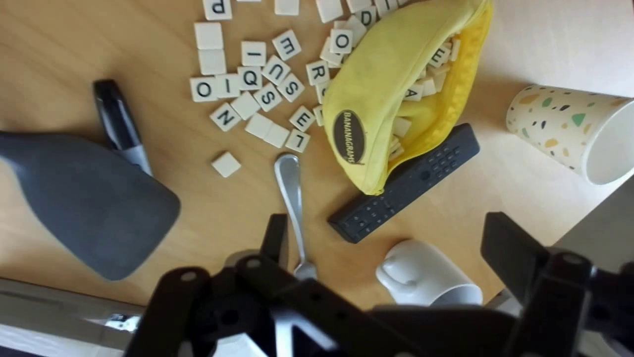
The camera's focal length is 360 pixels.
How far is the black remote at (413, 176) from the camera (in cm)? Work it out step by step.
Actual size ~ 17.4 cm
Endpoints: (338, 233), (473, 132)
Size in pixels = sqrt((473 - 338)**2 + (233 - 132)**2) = 169 px
Distance = focal length * actual size / size in pixels = 360 * 17.4 / 169 = 37.1 cm
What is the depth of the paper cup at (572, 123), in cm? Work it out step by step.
Actual size ~ 7.8 cm
Endpoints: (566, 167), (577, 90)
Size in pixels = sqrt((577 - 566)**2 + (167 - 90)**2) = 78 px
Distance = focal length * actual size / size in pixels = 360 * 7.8 / 78 = 36.0 cm
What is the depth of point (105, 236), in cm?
27.4
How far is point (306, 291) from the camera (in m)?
0.093
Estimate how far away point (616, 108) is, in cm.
31.4
